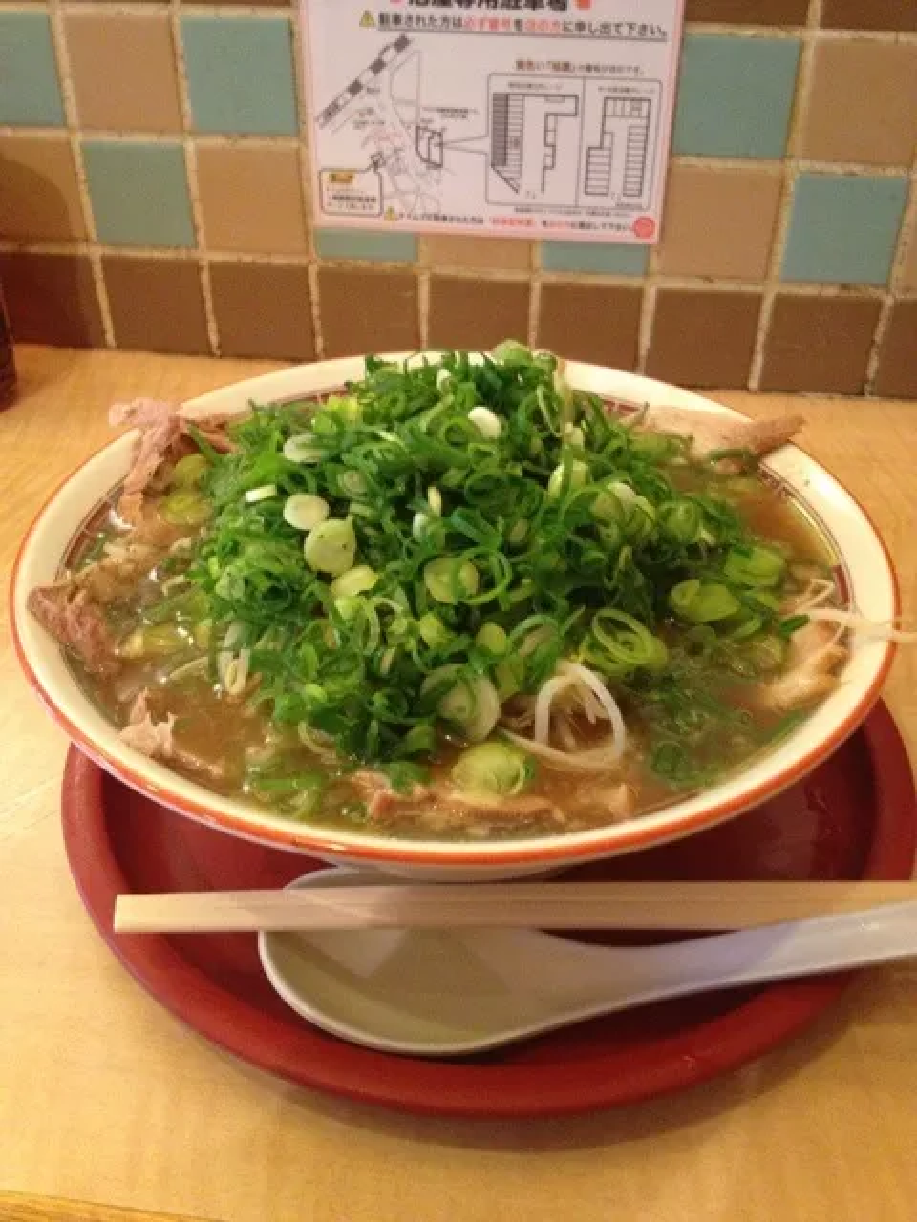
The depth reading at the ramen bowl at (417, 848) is 40.0 centimetres.
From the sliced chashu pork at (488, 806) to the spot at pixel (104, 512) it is 16.1 centimetres.
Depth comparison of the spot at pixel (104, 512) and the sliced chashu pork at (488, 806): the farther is the spot at pixel (104, 512).
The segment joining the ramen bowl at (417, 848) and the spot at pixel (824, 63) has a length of 35.4 centimetres.
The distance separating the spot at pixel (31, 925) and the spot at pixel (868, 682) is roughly 22.5 centimetres.
